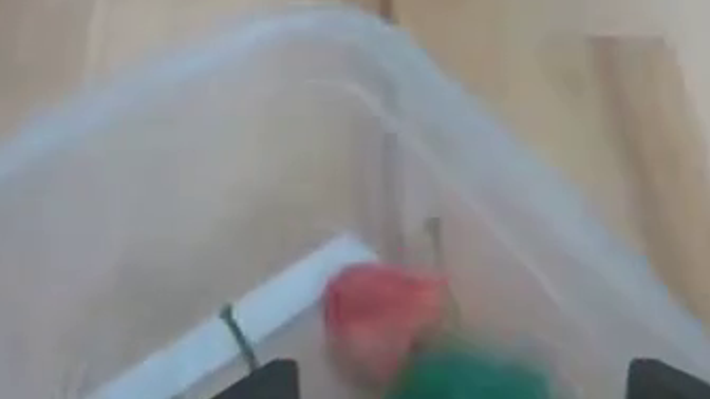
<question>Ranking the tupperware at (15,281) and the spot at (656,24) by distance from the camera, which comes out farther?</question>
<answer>The spot at (656,24).</answer>
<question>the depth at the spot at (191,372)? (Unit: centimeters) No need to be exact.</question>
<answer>The spot at (191,372) sits about 16 centimeters away.</answer>
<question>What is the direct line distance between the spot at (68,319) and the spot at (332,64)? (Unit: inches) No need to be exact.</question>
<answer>The distance is about 4 inches.</answer>
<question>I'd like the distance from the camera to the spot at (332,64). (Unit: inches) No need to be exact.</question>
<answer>About 8 inches from the camera.</answer>
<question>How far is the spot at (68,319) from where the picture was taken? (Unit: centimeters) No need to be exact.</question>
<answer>I'd say 17 centimeters.</answer>
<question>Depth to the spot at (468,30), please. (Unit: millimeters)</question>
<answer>223 millimeters or so.</answer>
